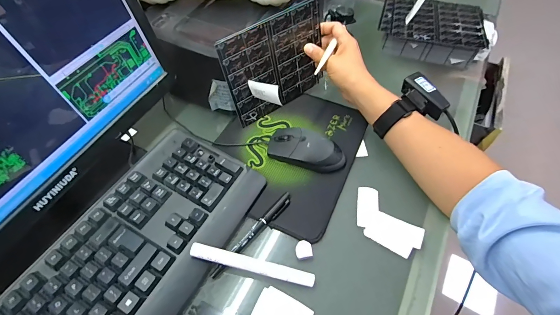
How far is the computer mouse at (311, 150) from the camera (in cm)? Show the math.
Edges: (269, 138), (346, 161)
Real size parallel to the image plane ≈ 11.7 cm
Size in the image = √((346 − 269)² + (161 − 138)²) = 80 px
Focal length ≈ 290 px
Distance = focal length × real size ÷ size in the image = 290 × 11.7 ÷ 80 = 42.4 cm
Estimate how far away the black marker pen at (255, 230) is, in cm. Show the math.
Edges: (290, 195), (211, 275)
Real size parallel to the image plane ≈ 14.1 cm
Size in the image = √((290 − 211)² + (275 − 195)²) = 112 px
Distance = focal length × real size ÷ size in the image = 290 × 14.1 ÷ 112 = 36.5 cm
